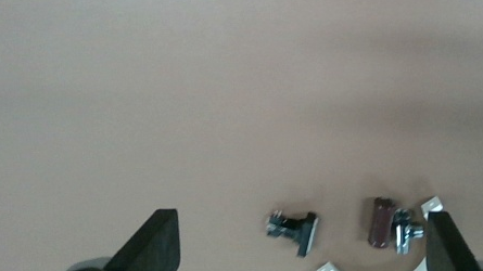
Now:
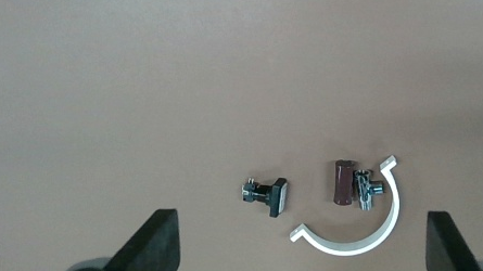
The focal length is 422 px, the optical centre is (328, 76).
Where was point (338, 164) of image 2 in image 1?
[377, 202]
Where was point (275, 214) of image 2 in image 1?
[303, 253]
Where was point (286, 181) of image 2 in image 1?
[316, 216]
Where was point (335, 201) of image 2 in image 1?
[370, 241]
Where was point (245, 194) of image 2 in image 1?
[271, 228]
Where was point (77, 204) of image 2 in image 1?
[75, 226]
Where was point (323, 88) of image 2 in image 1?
[369, 118]
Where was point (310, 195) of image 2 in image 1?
[342, 233]
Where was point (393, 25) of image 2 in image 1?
[453, 55]
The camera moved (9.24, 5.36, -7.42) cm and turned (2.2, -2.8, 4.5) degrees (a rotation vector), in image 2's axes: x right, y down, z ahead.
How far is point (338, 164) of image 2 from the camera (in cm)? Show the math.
In image 1: (377, 202)
Lens distortion: small
With the camera's turn undone = (377, 202) rotated by (-2.2, 2.8, -4.5) degrees = (409, 216)
Disparity in x = 409 − 338 = 71 px
Pixels from centre = 409 − 328 = 81 px
Depth = (focal length × move right − pixels from centre × move ahead) / disparity = (422 × 9.24 − 81 × (-7.42)) / 71 = (3899.28 − (-601.02)) / 71 = 4500.3 / 71 = 63.4 cm
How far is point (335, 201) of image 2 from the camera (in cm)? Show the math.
In image 1: (370, 241)
Lens distortion: small
With the camera's turn undone = (370, 241) rotated by (-2.2, 2.8, -4.5) degrees = (406, 256)
Disparity in x = 406 − 335 = 71 px
Pixels from centre = 406 − 328 = 78 px
Depth = (focal length × move right − pixels from centre × move ahead) / disparity = (422 × 9.24 − 78 × (-7.42)) / 71 = (3899.28 − (-578.76)) / 71 = 4478.04 / 71 = 63.1 cm
